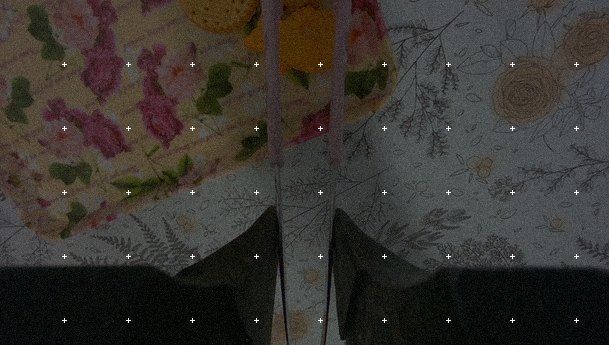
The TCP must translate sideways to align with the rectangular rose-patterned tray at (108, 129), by 14 cm left.
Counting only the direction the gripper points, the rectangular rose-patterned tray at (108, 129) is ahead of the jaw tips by 9 cm.
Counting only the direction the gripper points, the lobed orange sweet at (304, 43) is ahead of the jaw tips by 9 cm.
